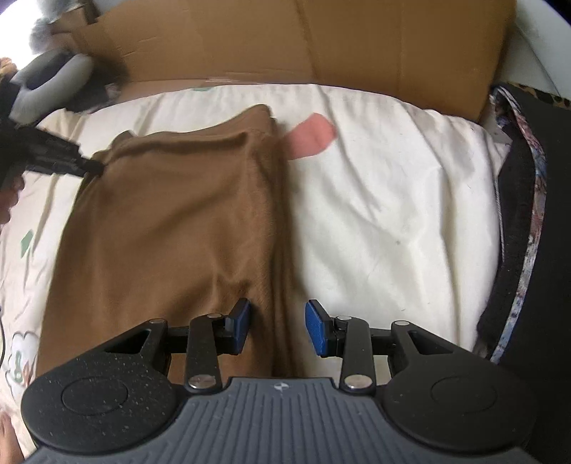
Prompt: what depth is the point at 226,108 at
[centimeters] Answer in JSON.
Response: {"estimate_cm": 31.6}

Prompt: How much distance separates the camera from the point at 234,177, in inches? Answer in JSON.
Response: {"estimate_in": 9.3}

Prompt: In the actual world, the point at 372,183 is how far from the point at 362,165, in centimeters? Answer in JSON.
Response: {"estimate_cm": 2.3}

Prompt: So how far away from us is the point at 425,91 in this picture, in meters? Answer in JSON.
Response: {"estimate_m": 0.251}

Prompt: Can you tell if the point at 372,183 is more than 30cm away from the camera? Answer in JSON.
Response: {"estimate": false}

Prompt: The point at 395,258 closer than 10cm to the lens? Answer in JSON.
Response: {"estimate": false}

